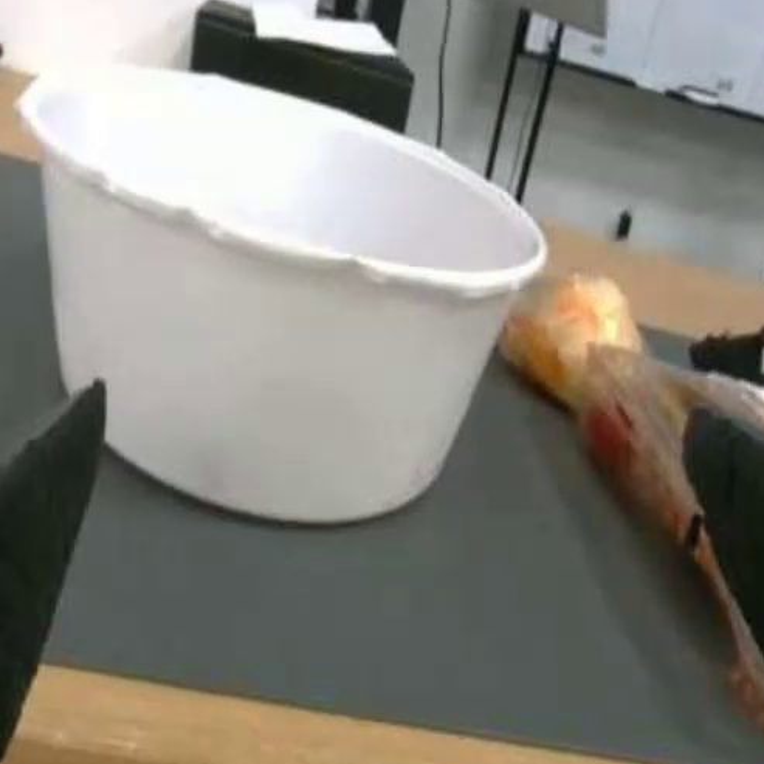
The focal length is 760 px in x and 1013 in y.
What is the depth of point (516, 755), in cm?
25.2
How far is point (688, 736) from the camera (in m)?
0.276
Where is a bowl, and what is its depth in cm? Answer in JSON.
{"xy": [289, 337], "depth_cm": 26.7}
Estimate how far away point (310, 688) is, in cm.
25.1
